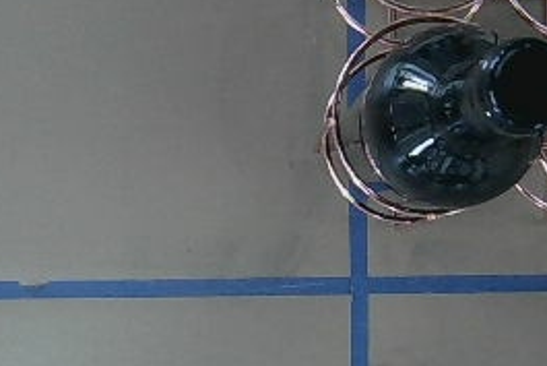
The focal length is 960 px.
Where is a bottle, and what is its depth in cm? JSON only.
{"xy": [467, 96], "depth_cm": 30.4}
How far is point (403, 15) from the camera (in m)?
0.53
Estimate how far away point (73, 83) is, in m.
0.53
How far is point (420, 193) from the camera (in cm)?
37.9
